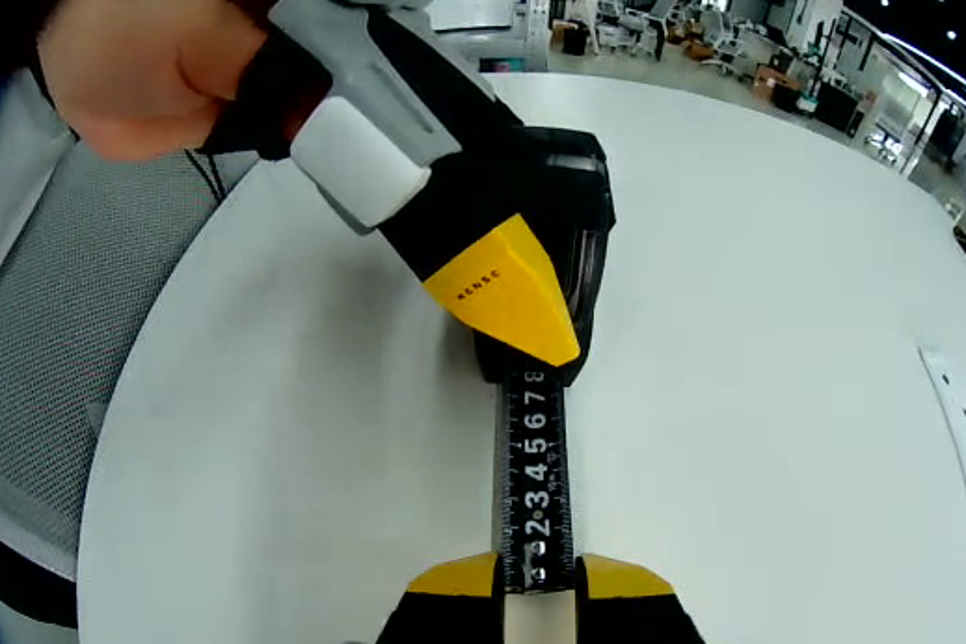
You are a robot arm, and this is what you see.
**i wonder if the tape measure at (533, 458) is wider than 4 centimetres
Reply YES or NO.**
NO

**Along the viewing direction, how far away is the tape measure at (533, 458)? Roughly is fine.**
It's 13 centimetres away.

